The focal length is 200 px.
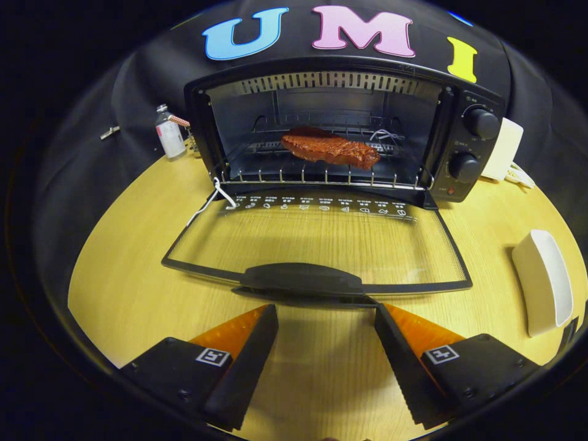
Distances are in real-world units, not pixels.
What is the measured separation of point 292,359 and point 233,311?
2.69 inches

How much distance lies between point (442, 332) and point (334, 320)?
84mm

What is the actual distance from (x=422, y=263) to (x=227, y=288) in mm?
180

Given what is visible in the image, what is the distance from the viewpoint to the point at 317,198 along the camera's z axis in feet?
0.731

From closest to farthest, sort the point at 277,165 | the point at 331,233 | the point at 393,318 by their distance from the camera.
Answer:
the point at 393,318
the point at 331,233
the point at 277,165

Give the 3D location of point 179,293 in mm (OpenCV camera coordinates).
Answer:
(-125, 84, 174)

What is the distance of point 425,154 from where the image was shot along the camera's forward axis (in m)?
0.168

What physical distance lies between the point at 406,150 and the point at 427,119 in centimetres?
7.8

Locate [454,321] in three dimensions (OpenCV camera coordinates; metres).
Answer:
(0.132, 0.100, 0.108)

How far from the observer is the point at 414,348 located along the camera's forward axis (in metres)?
0.066

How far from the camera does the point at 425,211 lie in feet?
0.610

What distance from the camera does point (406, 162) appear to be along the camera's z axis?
219 mm

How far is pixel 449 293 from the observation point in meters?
0.127

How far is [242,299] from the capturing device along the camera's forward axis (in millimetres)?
161

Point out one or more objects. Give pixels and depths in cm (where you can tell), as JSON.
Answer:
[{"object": "white oblong dish", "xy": [542, 282]}, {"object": "white box", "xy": [504, 150]}, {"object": "small bottle", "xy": [170, 133], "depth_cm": 36.6}, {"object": "white string", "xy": [214, 195]}, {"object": "black toaster oven", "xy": [466, 141], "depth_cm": 12.7}, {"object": "wire rack", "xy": [319, 179]}]

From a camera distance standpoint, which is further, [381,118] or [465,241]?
[381,118]

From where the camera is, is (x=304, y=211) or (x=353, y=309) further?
(x=304, y=211)

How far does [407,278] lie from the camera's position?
0.141m
